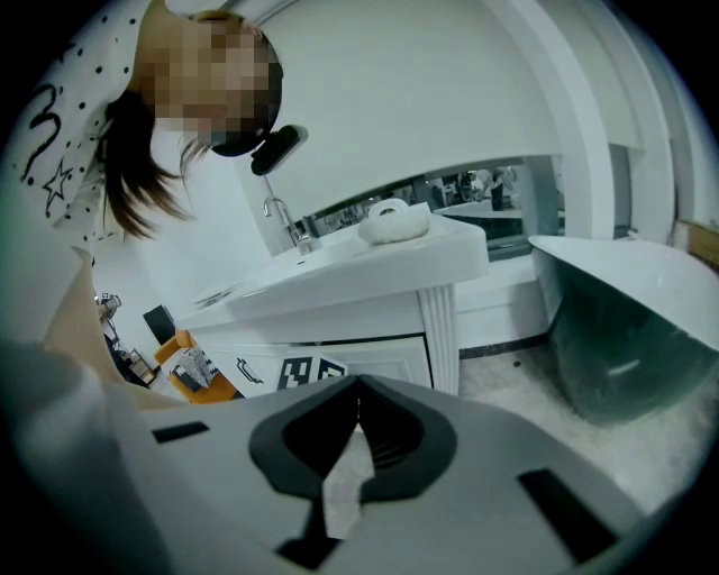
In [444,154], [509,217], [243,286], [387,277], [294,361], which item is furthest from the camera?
[509,217]

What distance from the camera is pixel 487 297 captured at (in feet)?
2.158

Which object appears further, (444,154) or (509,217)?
(509,217)

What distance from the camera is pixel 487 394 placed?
61.5 centimetres

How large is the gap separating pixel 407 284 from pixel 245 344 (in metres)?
0.464

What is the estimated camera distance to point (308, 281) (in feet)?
0.672

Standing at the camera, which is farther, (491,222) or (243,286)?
(491,222)

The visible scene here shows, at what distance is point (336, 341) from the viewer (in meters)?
0.308

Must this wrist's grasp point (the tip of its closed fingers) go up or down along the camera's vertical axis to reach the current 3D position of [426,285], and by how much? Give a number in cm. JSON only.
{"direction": "up", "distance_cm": 5.9}

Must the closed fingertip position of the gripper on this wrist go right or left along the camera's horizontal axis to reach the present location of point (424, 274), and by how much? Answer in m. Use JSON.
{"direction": "right", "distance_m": 0.072}

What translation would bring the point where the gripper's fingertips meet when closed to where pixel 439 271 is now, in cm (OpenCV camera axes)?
(8.6, -7.3, 5.2)

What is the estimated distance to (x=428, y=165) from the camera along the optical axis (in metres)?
0.618

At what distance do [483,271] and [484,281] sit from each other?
72.0cm

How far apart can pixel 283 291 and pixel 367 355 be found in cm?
16.9

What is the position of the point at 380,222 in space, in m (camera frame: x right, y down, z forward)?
(0.044, -0.148, 0.352)

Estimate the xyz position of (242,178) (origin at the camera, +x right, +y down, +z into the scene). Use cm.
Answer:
(-61.6, -59.2, 68.4)

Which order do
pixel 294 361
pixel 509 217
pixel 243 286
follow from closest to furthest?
1. pixel 294 361
2. pixel 243 286
3. pixel 509 217

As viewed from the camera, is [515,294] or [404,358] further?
[515,294]

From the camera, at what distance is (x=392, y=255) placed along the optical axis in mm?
165

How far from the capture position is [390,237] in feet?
1.121

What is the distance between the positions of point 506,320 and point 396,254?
0.875 m

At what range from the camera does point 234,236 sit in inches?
32.91

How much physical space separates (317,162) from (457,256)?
0.891 meters

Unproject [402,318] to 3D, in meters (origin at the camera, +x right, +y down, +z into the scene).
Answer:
(0.062, 0.040, 0.242)

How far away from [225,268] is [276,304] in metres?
1.114

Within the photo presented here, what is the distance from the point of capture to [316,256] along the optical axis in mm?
646

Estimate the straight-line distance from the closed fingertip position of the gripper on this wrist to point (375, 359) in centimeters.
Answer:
18.6
